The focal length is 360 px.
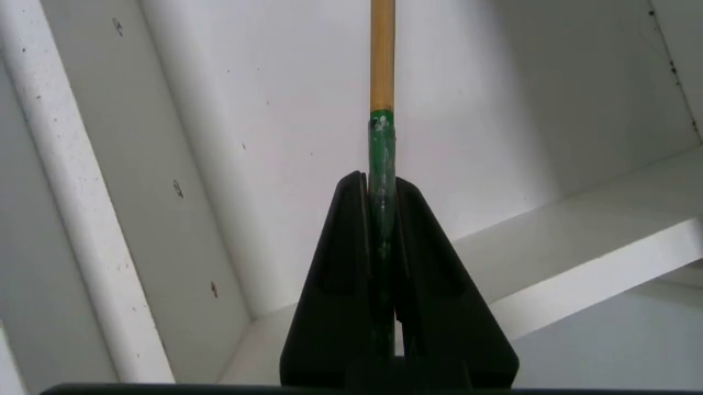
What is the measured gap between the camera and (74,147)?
0.134m

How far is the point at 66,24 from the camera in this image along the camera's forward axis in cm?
15.2

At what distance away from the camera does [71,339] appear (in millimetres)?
116

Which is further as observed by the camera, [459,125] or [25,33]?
[459,125]

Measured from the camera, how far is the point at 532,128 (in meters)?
0.289

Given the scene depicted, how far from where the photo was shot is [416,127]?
11.09 inches

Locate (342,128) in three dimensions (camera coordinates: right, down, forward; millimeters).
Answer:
(-6, -52, 277)

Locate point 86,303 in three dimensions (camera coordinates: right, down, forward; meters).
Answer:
(-0.094, 0.038, 0.126)

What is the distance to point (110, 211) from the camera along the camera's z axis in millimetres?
134

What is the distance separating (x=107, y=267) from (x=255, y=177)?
0.146 metres

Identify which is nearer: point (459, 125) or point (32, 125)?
point (32, 125)

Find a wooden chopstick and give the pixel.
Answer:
(382, 66)

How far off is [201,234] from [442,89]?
20.9cm

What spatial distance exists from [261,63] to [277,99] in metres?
0.031

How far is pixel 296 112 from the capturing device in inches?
10.84

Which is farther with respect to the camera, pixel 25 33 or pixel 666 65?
pixel 666 65

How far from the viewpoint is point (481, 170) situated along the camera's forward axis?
284 mm

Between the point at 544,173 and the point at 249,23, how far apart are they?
0.859 feet
